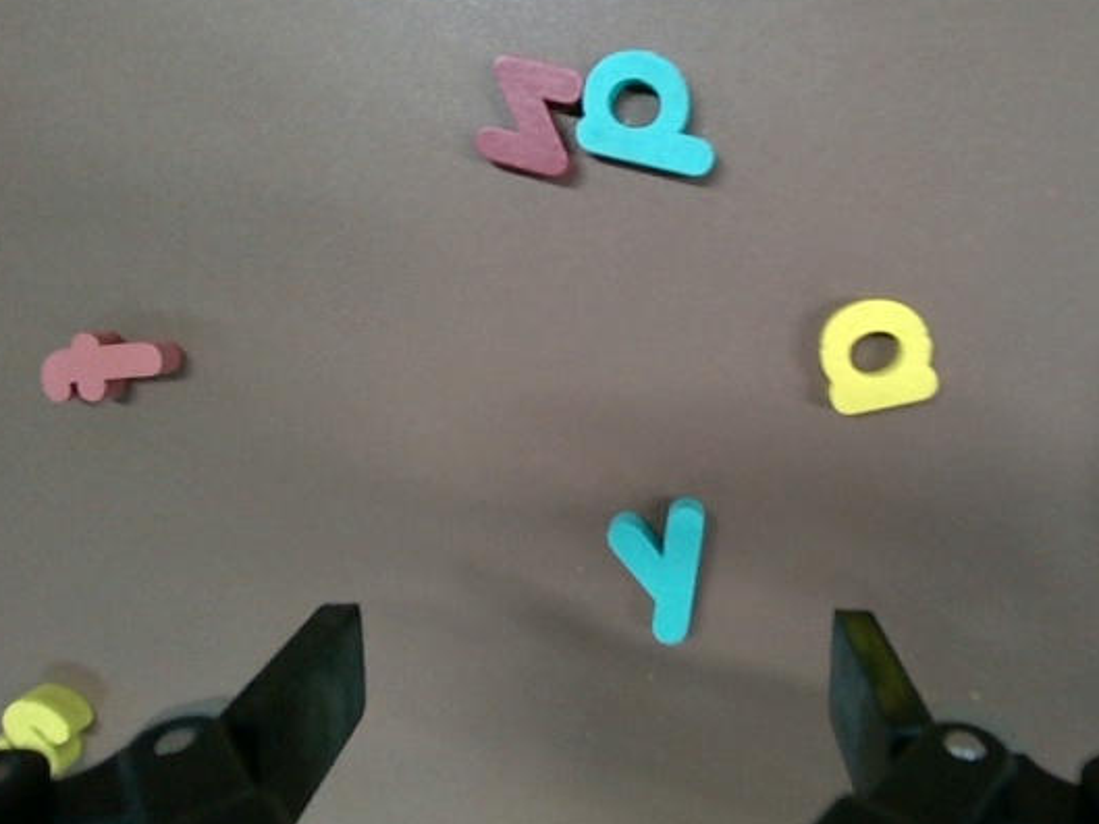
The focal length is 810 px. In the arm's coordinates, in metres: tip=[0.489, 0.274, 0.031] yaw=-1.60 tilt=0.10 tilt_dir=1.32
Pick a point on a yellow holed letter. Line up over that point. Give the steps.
Yellow holed letter: pixel (856, 391)
Where the gripper would land: (624, 572)
Offset right in the picture ≈ 0.054 m
Offset up in the picture ≈ 0.045 m
Picture right, in the arm's axes = (cos(yaw), sin(yaw)) = (cos(-1.60), sin(-1.60)) = (-0.029, -1.000)
Picture up, in the arm's axes = (-sin(yaw), cos(yaw)) = (1.000, -0.029)
Move = offset right × picture right + offset up × picture up = 0.054 × (-0.029, -1.000) + 0.045 × (1.000, -0.029) = (0.043, -0.055) m
Target = tip + move = (0.489, 0.274) + (0.043, -0.055) = (0.532, 0.219) m
Length of the move = √(0.043² + (-0.055)²) = 0.070 m
Lined up already (within 0.02 m)? 0.070 ≥ 0.02, so no
